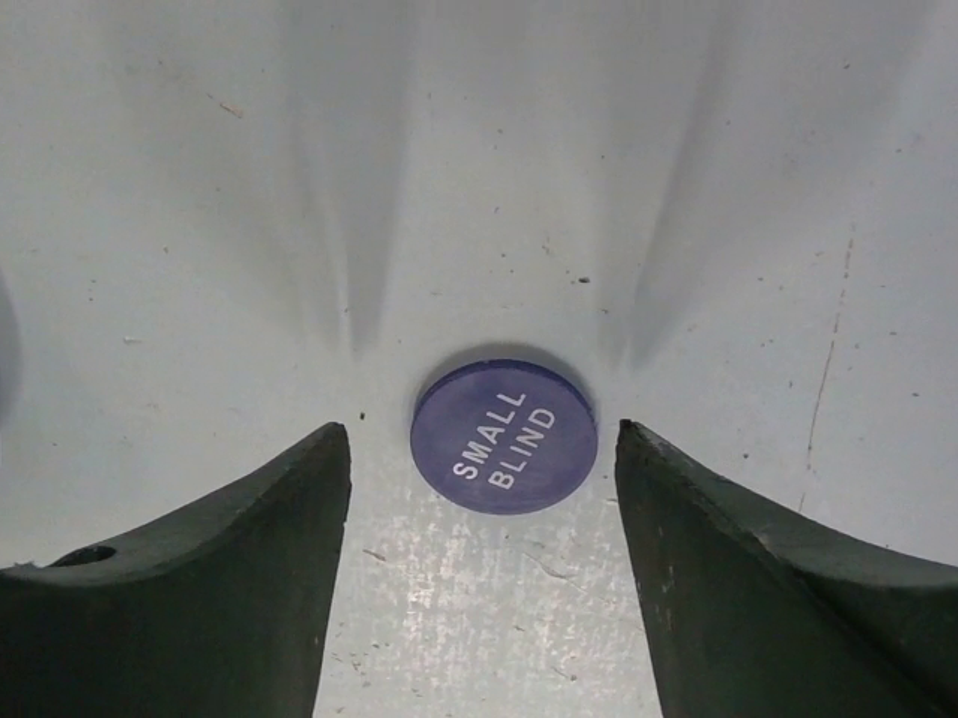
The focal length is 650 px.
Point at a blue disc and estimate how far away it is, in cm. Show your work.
Pixel: (503, 437)
Endpoints: (410, 436), (596, 436)
Size in pixels = 596 - 410 = 186 px
Physical size ≈ 4.7 cm
Distance = focal length × physical size / size in pixels = 650 × 4.7 / 186 = 16.4 cm
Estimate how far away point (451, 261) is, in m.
0.144
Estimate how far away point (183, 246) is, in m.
0.145
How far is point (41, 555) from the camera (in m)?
0.200
